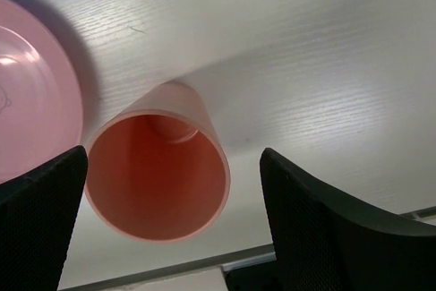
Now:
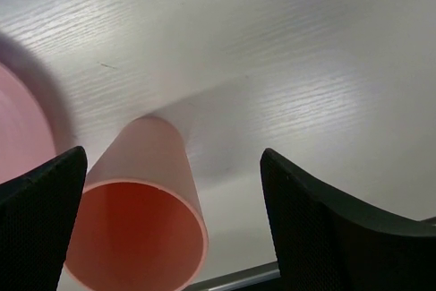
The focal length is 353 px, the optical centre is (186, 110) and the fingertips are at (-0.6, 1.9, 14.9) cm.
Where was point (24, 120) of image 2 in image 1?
[55, 79]
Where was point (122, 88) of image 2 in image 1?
[149, 52]
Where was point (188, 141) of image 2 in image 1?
[210, 109]
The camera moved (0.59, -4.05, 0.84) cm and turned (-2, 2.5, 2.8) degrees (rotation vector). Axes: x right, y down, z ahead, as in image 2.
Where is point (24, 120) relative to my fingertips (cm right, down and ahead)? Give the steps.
Match in image 1: (55, 79)
Lens distortion: small
With the camera's turn undone = (55, 79) rotated by (2, -2.5, -2.8) degrees = (35, 73)
Parallax in y = 73 - 120 = -47 px
Pixels from centre = 73 - 110 = -37 px
Depth = (focal length * move down - pixels from centre * move ahead) / parallax = (353 * (-4.05) - (-37) * 0.84) / (-47) = (-1429.65 - (-31.08)) / (-47) = -1398.57 / (-47) = 29.8 cm
Right of the camera = (x - centre x) * depth / focal length = (24 - 186) * 29.8 / 353 = -13.7 cm
Down from the camera = (y - centre y) * depth / focal length = (120 - 110) * 29.8 / 353 = 0.8 cm
Offset = (right, down, depth) - fingertips = (-13.7, 0.8, 29.8) - (-0.6, 1.9, 14.9) = (-13.1, -1.1, 14.9) cm
Between the fingers? no
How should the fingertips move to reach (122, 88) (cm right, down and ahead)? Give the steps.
Match in image 1: (149, 52)
Lens distortion: small
With the camera's turn undone = (149, 52) rotated by (2, -2.5, -2.8) degrees = (130, 41)
Parallax in y = 41 - 88 = -47 px
Pixels from centre = 41 - 110 = -69 px
Depth = (focal length * move down - pixels from centre * move ahead) / parallax = (353 * (-4.05) - (-69) * 0.84) / (-47) = (-1429.65 - (-57.96)) / (-47) = -1371.69 / (-47) = 29.2 cm
Right of the camera = (x - centre x) * depth / focal length = (122 - 186) * 29.2 / 353 = -5.3 cm
Down from the camera = (y - centre y) * depth / focal length = (88 - 110) * 29.2 / 353 = -1.8 cm
Offset = (right, down, depth) - fingertips = (-5.3, -1.8, 29.2) - (-0.6, 1.9, 14.9) = (-4.7, -3.7, 14.3) cm
Between the fingers? no
